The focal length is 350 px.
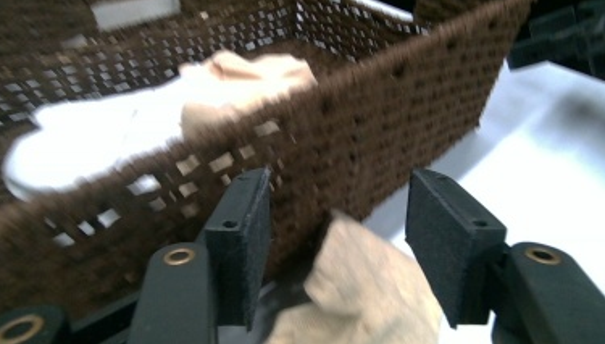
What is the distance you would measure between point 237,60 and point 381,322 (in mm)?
311

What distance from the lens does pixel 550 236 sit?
24.2 cm

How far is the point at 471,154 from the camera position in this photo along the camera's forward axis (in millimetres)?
303

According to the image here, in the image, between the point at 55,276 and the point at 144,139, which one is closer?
the point at 55,276

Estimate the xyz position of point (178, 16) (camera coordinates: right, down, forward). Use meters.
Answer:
(-0.121, -0.151, 0.342)

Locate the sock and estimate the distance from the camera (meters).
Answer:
(365,304), 0.179 meters

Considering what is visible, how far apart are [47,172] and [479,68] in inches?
12.15

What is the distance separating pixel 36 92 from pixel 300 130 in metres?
0.27

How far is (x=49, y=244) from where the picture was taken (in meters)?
0.10

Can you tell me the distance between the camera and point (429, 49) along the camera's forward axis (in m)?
0.19

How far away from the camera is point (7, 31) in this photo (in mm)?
262

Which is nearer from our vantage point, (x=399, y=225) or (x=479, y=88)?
(x=399, y=225)

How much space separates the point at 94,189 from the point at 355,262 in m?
0.13

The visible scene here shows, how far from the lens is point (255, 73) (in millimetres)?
331

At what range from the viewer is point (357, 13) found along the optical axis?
1.202ft

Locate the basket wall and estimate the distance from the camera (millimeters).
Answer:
[381, 120], 194 millimeters

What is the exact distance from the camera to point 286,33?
440mm

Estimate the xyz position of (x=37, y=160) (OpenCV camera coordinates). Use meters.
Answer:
(-0.180, -0.008, 0.238)

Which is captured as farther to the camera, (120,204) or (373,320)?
(373,320)
